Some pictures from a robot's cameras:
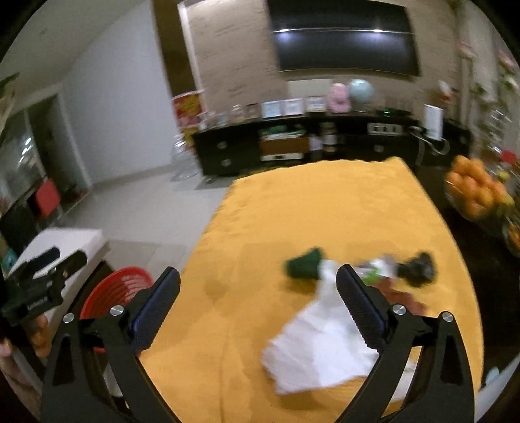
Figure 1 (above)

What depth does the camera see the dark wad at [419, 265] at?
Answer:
Roughly 0.208 m
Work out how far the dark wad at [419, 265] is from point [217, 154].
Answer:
Roughly 1.447 m
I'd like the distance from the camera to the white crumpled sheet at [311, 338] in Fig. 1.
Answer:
Roughly 0.171 m
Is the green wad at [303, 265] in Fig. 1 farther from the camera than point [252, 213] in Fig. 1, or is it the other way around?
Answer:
Point [252, 213] in Fig. 1
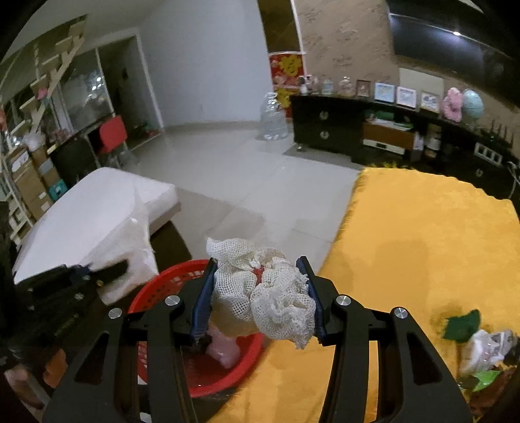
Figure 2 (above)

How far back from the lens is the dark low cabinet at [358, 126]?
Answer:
Roughly 1.084 m
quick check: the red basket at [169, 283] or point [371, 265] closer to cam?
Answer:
Point [371, 265]
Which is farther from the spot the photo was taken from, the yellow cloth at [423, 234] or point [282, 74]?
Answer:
Point [282, 74]
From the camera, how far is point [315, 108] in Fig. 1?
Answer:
Roughly 1.174 m
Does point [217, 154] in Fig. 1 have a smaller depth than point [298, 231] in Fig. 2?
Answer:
No
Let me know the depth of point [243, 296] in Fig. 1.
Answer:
Roughly 0.281 m
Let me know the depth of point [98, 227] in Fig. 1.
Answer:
Roughly 1.475 m
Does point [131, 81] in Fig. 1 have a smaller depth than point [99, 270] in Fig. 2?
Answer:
No
